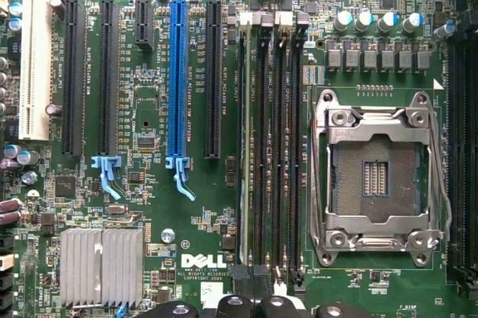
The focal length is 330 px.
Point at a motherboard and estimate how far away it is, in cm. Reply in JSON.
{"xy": [216, 116], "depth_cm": 19.0}
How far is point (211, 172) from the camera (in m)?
0.19
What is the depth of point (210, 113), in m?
0.19
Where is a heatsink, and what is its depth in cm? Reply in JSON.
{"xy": [102, 262], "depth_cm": 18.5}
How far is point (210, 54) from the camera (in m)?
0.19
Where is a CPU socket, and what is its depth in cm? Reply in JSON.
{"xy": [373, 188], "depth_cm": 19.1}
